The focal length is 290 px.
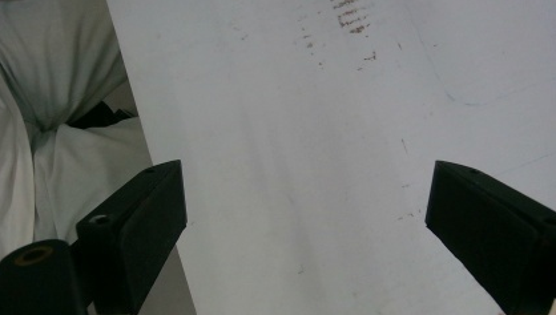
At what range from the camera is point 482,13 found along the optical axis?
12.36 inches

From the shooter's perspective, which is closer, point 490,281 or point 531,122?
point 490,281

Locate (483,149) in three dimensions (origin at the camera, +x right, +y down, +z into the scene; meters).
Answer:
(0.208, -0.008, 0.291)

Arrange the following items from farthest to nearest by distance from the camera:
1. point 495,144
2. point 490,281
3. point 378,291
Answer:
point 495,144 > point 378,291 > point 490,281

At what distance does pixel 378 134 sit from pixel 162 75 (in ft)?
0.733

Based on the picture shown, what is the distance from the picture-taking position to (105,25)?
0.451 meters

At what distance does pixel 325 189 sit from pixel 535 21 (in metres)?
0.299

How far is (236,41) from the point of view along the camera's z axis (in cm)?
29.7

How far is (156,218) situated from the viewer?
0.252 ft

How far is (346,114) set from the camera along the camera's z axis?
290 mm

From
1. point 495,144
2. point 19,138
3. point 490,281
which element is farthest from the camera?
point 19,138

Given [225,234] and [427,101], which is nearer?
[225,234]

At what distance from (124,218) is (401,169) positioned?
0.268 m

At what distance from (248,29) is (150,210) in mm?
269

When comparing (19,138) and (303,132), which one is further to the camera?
(19,138)

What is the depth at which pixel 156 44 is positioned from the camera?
0.964 ft

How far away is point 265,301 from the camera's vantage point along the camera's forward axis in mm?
260

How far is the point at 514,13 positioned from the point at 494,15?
0.89 inches

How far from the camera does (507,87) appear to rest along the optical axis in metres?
0.302

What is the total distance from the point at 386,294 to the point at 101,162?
1.292 feet

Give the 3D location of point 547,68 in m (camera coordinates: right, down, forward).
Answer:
(0.288, -0.095, 0.307)

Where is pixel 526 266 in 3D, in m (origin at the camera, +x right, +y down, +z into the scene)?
(0.055, 0.024, 0.063)

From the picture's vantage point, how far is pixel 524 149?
293 mm
